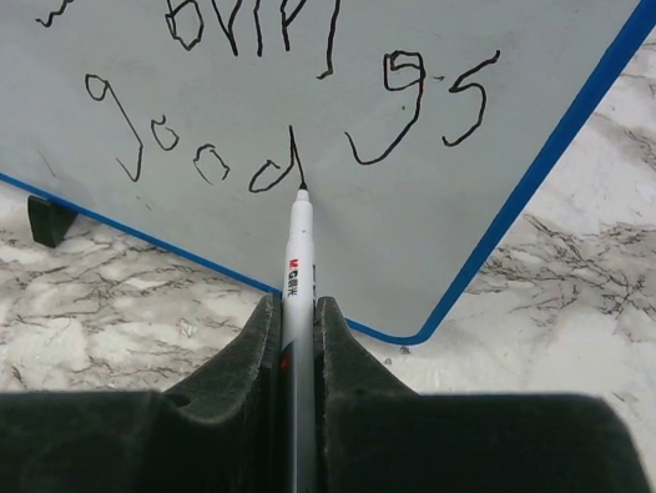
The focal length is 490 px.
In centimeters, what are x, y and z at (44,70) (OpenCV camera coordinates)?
(-11.4, -7.0, 19.3)

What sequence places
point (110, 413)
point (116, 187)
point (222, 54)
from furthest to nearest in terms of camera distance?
point (116, 187)
point (222, 54)
point (110, 413)

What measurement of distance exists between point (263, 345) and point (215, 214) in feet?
0.432

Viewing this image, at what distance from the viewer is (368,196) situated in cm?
18.2

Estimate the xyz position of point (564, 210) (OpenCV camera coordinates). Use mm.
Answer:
(149, -23, 307)

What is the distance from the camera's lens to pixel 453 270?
194 millimetres

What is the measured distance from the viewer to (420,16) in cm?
12.9

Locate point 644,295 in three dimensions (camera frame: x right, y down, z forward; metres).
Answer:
(0.188, 0.029, 0.289)

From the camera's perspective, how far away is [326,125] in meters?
0.165

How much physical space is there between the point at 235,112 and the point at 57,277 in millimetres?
168

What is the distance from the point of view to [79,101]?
19.9 cm

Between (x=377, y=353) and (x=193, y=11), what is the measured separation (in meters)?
0.190

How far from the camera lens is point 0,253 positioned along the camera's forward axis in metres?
0.278

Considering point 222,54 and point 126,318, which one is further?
point 126,318

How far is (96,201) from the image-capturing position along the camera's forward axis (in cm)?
25.2

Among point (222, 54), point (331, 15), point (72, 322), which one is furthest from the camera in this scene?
point (72, 322)

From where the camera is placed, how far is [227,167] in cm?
19.9

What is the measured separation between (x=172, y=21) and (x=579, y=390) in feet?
0.872

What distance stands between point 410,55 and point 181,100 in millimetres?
89

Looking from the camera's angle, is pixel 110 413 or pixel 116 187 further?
pixel 116 187

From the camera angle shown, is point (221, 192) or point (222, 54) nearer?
point (222, 54)

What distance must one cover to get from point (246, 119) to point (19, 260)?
0.187 metres

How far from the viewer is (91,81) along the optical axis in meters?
0.188
